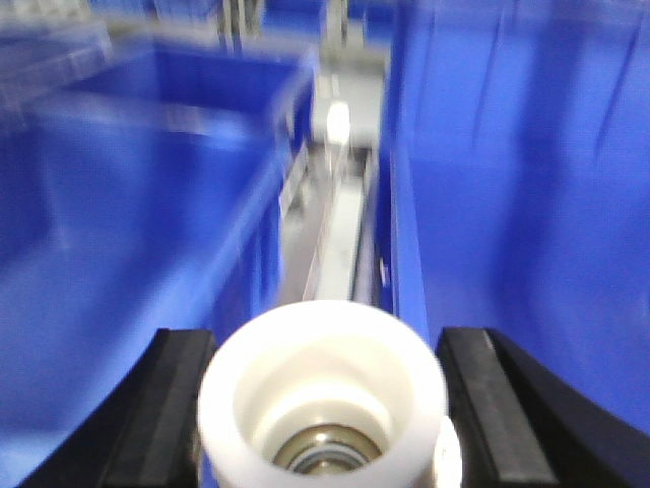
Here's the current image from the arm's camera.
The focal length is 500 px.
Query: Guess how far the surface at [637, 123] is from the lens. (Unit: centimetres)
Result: 52 centimetres
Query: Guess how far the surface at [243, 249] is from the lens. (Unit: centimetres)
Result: 41 centimetres
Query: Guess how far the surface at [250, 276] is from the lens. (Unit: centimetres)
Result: 45 centimetres
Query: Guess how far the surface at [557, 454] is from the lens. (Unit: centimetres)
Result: 7 centimetres
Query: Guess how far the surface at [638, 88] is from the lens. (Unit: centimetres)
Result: 51 centimetres
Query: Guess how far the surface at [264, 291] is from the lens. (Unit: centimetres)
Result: 52 centimetres
